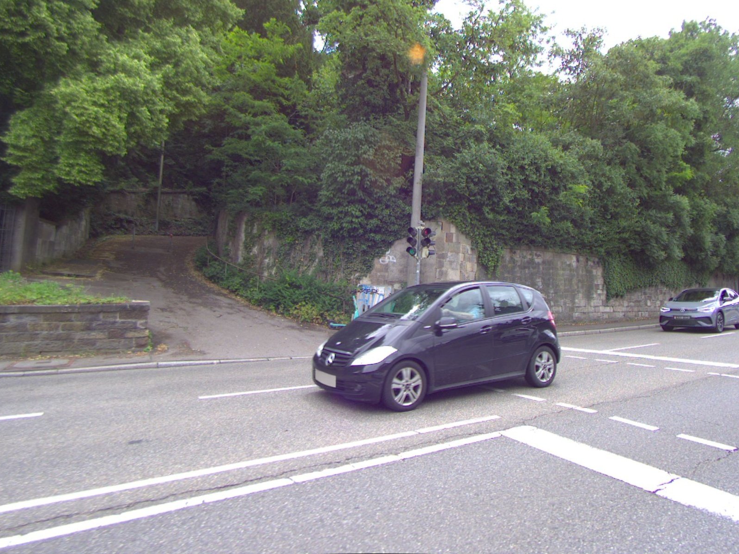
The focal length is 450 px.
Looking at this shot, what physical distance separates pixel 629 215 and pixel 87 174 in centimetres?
2006

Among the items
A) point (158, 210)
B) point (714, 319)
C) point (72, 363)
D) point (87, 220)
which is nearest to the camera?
point (72, 363)

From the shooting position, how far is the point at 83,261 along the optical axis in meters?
16.7

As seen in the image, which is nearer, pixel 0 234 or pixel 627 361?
pixel 627 361

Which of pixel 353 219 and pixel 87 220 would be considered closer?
pixel 353 219

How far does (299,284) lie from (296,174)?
143 inches

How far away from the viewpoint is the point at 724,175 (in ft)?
88.1

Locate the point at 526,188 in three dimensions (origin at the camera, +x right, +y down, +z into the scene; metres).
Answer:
(5.73, -3.11, 16.40)

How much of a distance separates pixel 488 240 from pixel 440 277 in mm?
2339

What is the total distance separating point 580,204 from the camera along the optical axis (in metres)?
17.9

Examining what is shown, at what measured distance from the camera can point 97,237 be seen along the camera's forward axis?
22808mm

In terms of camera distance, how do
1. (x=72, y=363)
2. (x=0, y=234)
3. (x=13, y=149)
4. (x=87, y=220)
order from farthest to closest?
(x=87, y=220)
(x=0, y=234)
(x=13, y=149)
(x=72, y=363)

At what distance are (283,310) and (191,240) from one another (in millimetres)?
12159

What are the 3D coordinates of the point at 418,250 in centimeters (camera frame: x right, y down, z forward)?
(148, -76, 1376)

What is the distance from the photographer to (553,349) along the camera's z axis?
6.96 metres

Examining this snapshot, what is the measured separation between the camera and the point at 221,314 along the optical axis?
43.1 feet

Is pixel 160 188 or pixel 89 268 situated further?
pixel 160 188

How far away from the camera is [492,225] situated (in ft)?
50.9

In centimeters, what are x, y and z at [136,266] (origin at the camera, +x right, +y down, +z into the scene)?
(-880, -38, 1746)

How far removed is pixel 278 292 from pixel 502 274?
26.1ft

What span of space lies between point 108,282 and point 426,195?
10.4 metres

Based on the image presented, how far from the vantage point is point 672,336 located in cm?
1282

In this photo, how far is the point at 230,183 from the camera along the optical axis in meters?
20.4
